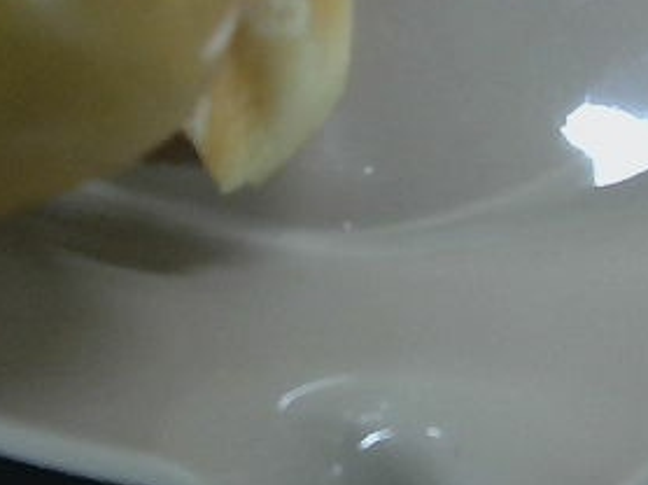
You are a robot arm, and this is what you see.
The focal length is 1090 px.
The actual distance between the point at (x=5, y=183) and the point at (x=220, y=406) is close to 4.3 cm.
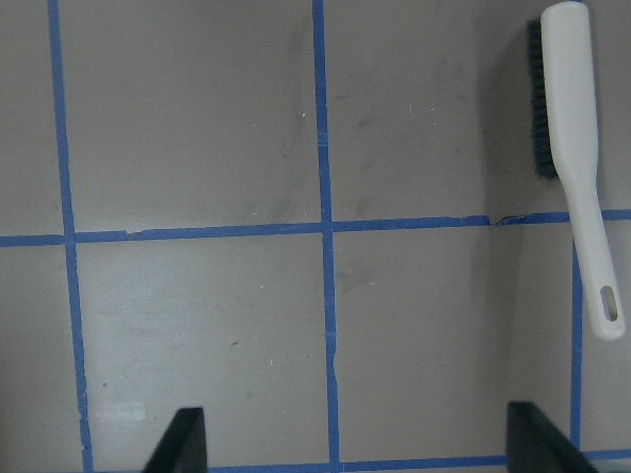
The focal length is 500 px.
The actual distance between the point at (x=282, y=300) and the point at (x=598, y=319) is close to 26.9 cm.
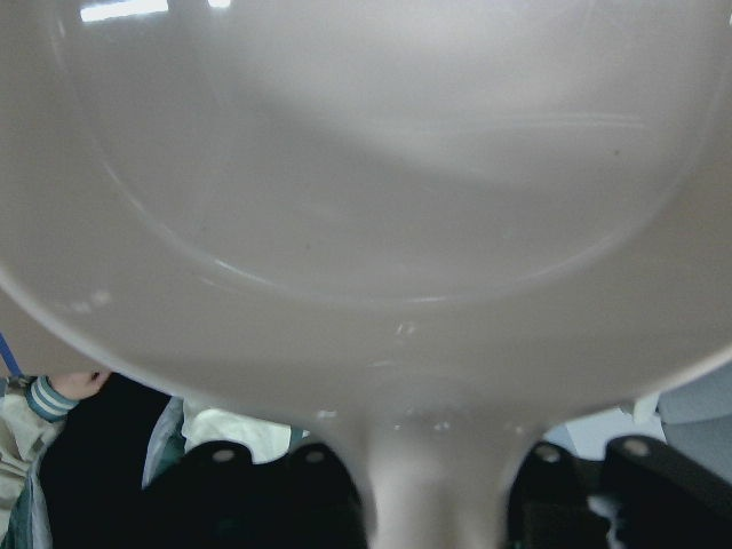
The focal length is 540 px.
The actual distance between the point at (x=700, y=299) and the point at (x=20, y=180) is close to 19.4 cm.
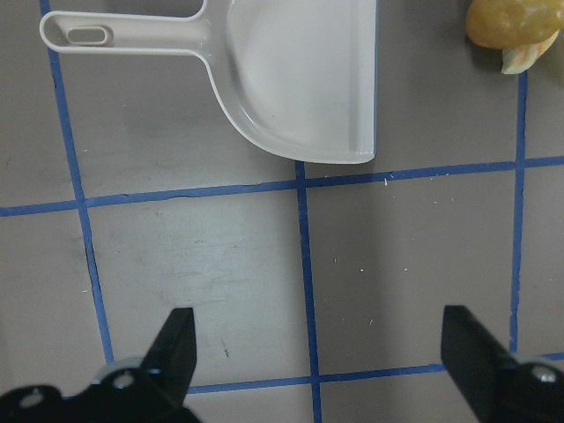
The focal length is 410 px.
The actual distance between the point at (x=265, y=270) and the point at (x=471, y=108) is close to 28.2 cm.
